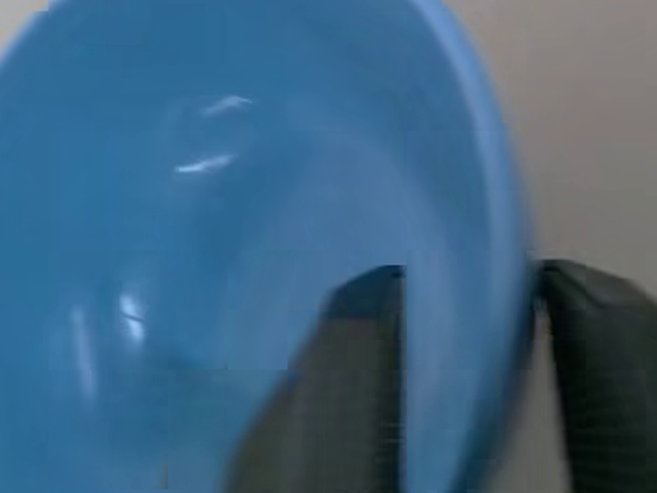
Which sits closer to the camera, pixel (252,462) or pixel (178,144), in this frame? pixel (252,462)
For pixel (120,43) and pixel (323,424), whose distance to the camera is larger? pixel (120,43)
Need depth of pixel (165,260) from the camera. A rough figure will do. approximately 0.18 m
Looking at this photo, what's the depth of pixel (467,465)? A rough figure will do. approximately 0.08 m
